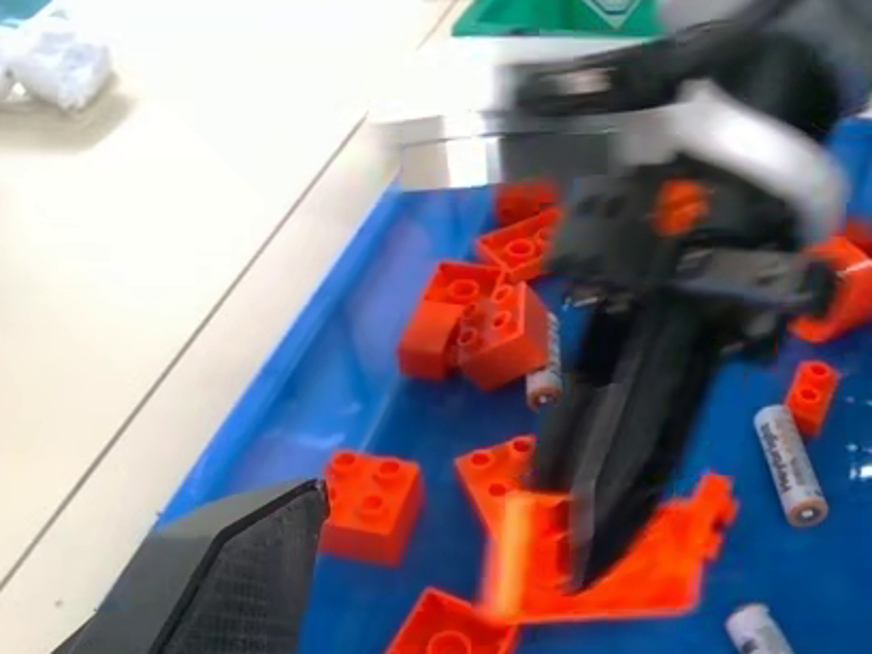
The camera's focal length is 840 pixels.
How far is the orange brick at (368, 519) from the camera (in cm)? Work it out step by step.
Real size ≈ 3.2 cm
Endpoints: (363, 559), (378, 457)
Size in the image = √((378 − 363)² + (559 − 457)²) = 103 px
Distance from the camera = focal length × real size / size in the image = 840 × 3.2 / 103 = 26.1 cm
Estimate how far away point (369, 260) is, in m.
0.295
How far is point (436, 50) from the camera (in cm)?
57.6
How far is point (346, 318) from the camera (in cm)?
28.4
